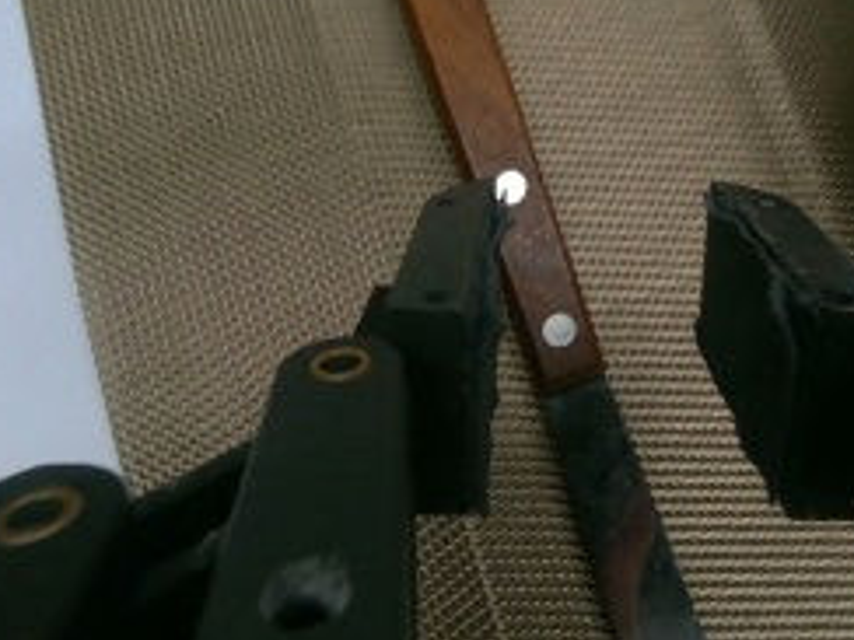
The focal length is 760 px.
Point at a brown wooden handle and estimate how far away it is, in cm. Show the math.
Pixel: (456, 40)
Opposite edges: (460, 157), (526, 135)
Size in pixels = √((526 − 460)² + (157 − 135)²) = 70 px
Physical size ≈ 1.3 cm
Depth = focal length × physical size ÷ size in pixels = 760 × 1.3 ÷ 70 = 14.1 cm
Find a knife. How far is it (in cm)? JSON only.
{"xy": [642, 585], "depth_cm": 13.3}
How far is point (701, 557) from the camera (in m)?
0.139
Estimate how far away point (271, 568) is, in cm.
5.0
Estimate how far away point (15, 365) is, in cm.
13.9
